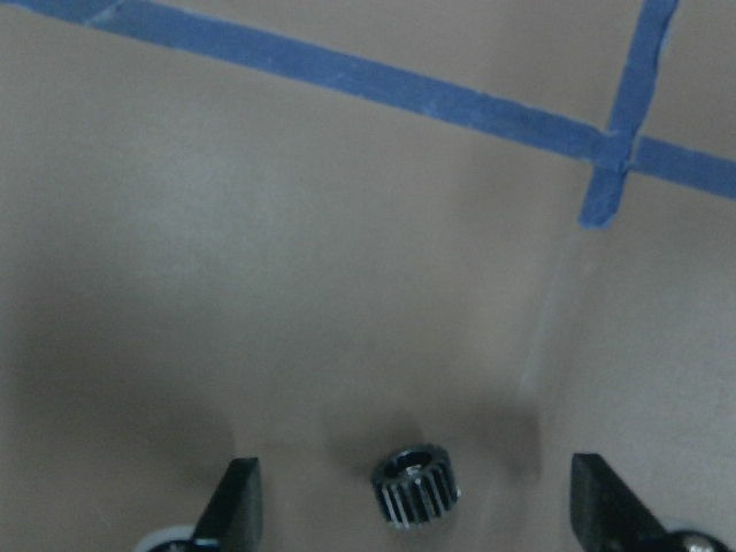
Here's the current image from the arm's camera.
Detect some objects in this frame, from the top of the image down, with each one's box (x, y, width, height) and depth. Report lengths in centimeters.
1. blue tape: [578, 0, 100, 228], 14.3 cm
2. blue tape: [632, 137, 104, 62], 14.6 cm
3. black metal gear: [371, 444, 88, 85], 13.7 cm

